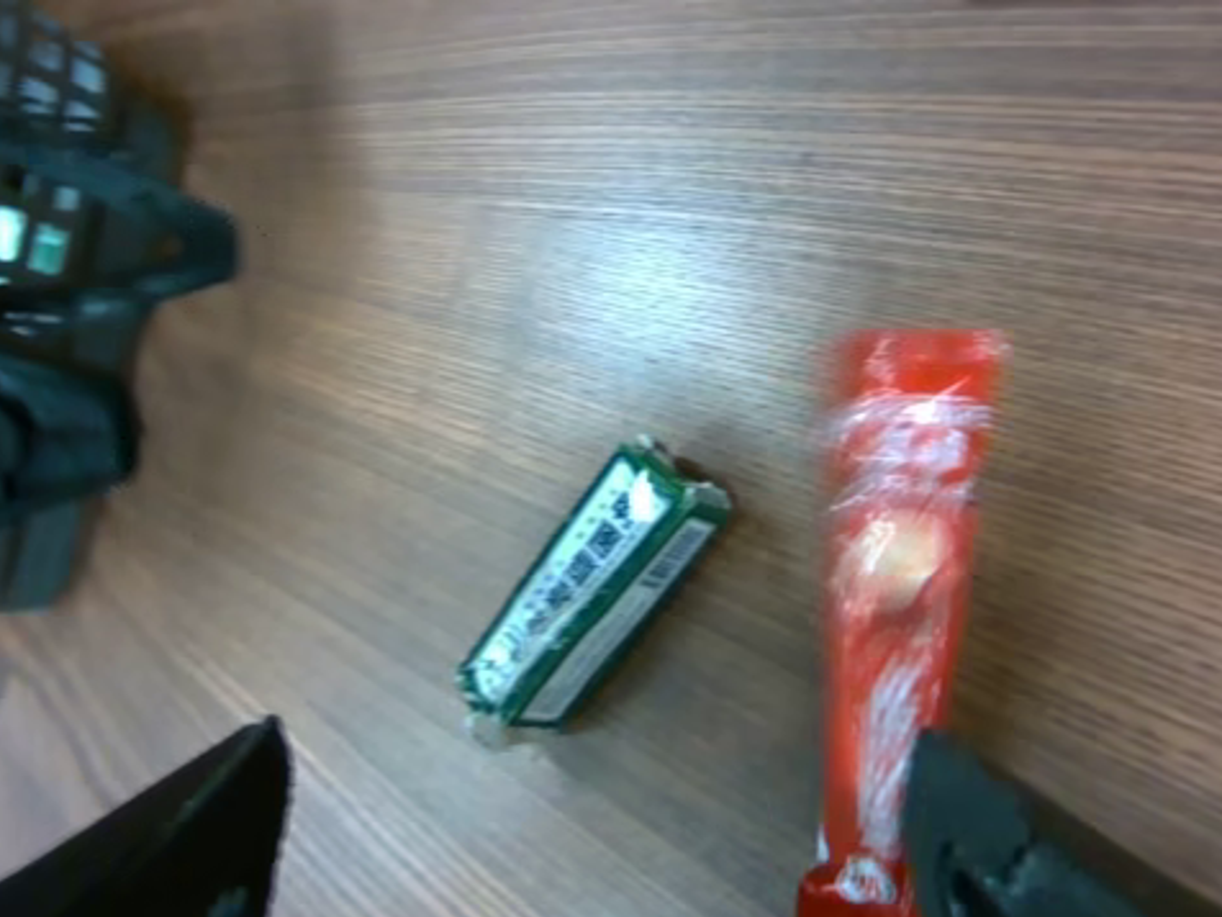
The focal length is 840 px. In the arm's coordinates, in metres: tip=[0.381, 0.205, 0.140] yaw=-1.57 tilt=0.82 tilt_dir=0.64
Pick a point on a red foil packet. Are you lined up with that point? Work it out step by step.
Red foil packet: at (915, 373)
Where the gripper would land if it went straight down: (859, 700)
Error right in the picture ≈ 0.015 m
Error up in the picture ≈ 0.074 m
Picture right, in the arm's axes = (cos(yaw), sin(yaw)) = (cos(-1.57), sin(-1.57)) = (0.001, -1.000)
Picture up, in the arm's axes = (-sin(yaw), cos(yaw)) = (1.000, 0.001)
Move = error right × picture right + error up × picture up = 0.015 × (0.001, -1.000) + 0.074 × (1.000, 0.001) = (0.074, -0.015) m
Target = tip + move = (0.381, 0.205) + (0.074, -0.015) = (0.455, 0.190) m
Distance to move = √(0.074² + (-0.015)²) = 0.076 m
Lined up (within 0.02 m)? 0.076 ≥ 0.02, so no
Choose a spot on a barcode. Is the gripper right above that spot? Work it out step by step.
Barcode: at (681, 550)
Where the gripper would land if it went straight down: (859, 700)
Error right in the picture ≈ -0.057 m
Error up in the picture ≈ 0.037 m
Picture right, in the arm's axes = (cos(yaw), sin(yaw)) = (cos(-1.57), sin(-1.57)) = (0.001, -1.000)
Picture up, in the arm's axes = (-sin(yaw), cos(yaw)) = (1.000, 0.001)
Move = error right × picture right + error up × picture up = -0.057 × (0.001, -1.000) + 0.037 × (1.000, 0.001) = (0.037, 0.057) m
Target = tip + move = (0.381, 0.205) + (0.037, 0.057) = (0.418, 0.262) m
Distance to move = √(0.037² + 0.057²) = 0.068 m
Lined up (within 0.02 m)? 0.068 ≥ 0.02, so no
